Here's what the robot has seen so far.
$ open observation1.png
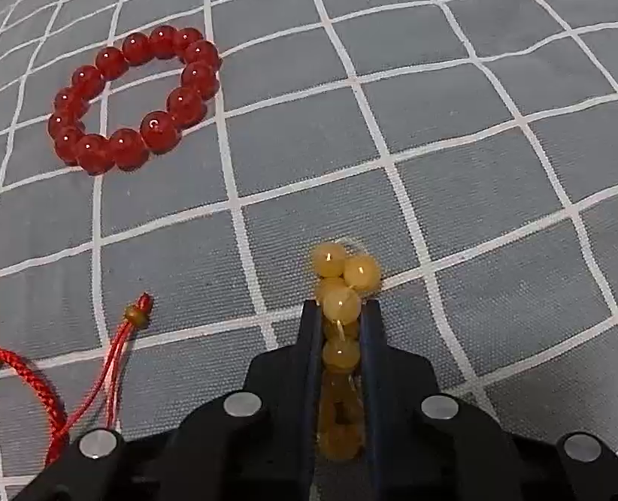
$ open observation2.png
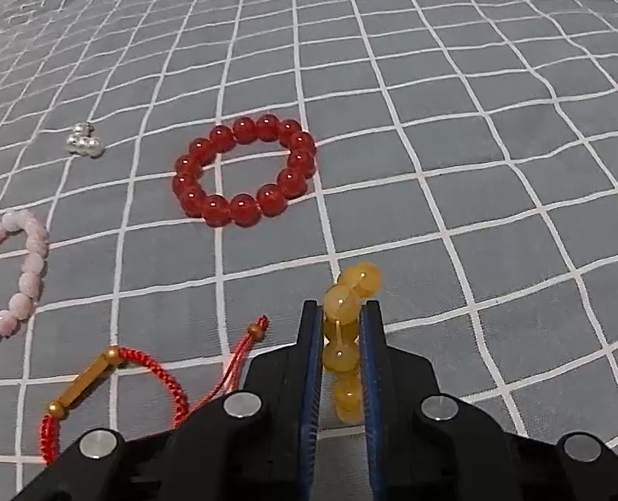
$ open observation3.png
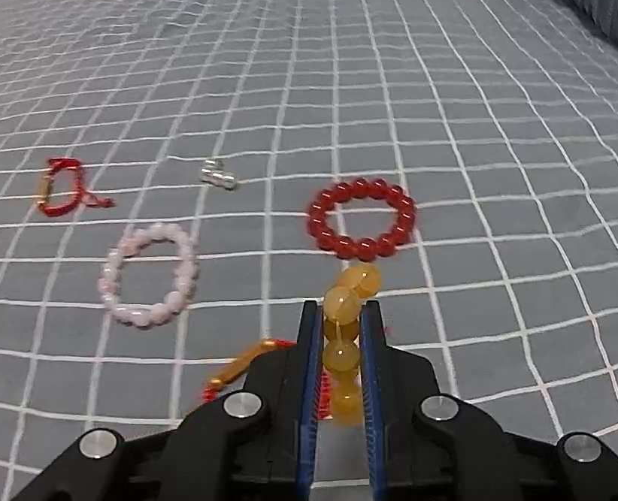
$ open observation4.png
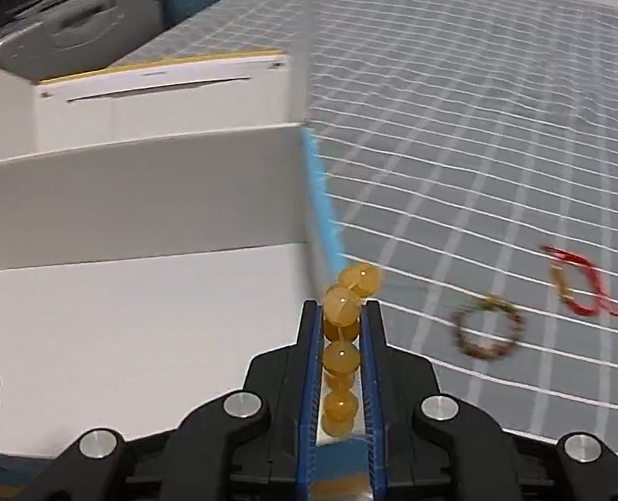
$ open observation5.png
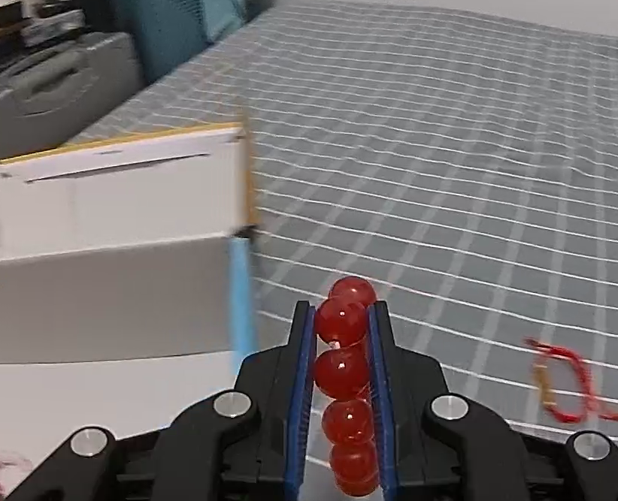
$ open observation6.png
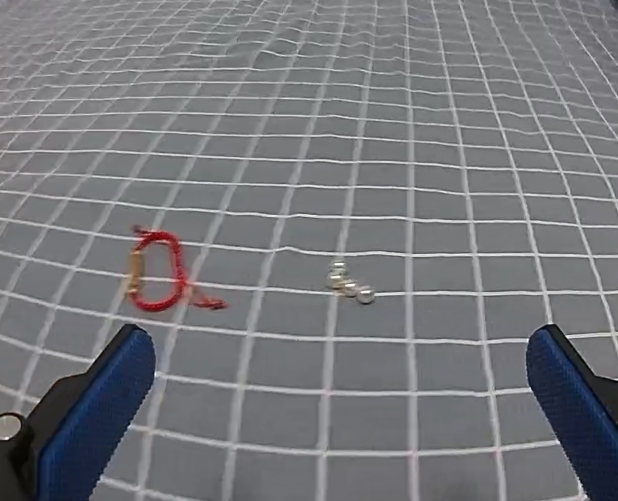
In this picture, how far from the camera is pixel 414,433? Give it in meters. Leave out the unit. 0.245
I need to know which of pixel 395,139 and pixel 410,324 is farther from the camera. pixel 395,139
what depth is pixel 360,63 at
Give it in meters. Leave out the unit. 0.554
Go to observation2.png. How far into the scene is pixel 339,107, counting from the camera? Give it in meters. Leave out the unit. 0.257
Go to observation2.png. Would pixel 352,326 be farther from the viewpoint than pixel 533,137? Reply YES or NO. NO
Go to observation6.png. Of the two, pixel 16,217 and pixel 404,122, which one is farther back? pixel 404,122
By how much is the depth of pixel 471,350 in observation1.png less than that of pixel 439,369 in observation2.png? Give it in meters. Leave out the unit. 0.049
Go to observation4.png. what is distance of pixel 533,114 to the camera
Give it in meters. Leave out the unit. 0.606
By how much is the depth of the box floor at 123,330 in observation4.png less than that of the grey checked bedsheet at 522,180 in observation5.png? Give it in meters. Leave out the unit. 0.207
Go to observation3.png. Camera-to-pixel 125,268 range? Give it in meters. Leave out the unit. 0.290
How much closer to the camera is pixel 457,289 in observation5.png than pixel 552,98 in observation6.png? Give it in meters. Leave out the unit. 0.080
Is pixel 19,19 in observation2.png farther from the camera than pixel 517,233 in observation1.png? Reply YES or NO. YES
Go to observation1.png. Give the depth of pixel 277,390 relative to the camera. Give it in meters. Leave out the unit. 0.085
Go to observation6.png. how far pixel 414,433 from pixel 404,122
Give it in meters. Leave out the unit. 0.324
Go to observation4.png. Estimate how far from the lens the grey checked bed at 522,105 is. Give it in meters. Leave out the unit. 0.624
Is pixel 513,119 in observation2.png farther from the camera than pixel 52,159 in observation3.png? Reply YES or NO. NO
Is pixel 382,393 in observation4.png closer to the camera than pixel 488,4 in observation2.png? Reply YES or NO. YES
